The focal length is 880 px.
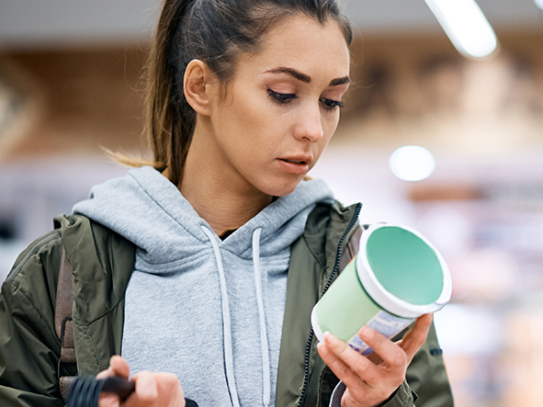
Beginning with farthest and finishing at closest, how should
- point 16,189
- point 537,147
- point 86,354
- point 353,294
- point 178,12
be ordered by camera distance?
point 16,189 → point 537,147 → point 178,12 → point 86,354 → point 353,294

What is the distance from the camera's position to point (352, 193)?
255 inches

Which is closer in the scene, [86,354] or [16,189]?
[86,354]

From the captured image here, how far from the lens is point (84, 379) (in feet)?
3.45

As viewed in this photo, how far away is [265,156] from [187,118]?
0.83 ft

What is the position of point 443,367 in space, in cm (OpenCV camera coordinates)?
(26, 25, 131)

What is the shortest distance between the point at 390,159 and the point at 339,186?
1.99 feet

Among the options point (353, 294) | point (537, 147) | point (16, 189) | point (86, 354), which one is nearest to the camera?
point (353, 294)

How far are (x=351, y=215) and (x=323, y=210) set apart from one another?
95 mm

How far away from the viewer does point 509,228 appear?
6356 millimetres

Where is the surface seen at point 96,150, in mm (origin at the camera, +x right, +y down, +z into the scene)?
(-1229, -378, 6421)

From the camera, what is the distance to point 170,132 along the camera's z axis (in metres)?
1.52

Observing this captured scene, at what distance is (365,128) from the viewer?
19.6ft

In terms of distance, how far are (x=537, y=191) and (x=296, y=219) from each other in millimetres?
5326

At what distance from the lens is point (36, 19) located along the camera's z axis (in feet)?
21.4

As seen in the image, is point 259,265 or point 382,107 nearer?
point 259,265

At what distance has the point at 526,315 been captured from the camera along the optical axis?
6226mm

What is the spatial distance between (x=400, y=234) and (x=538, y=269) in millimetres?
5534

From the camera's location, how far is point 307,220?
1.41m

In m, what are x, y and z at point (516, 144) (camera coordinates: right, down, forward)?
(1.64, -0.40, 5.74)

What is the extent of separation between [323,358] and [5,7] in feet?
19.8

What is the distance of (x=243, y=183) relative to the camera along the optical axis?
4.63 feet
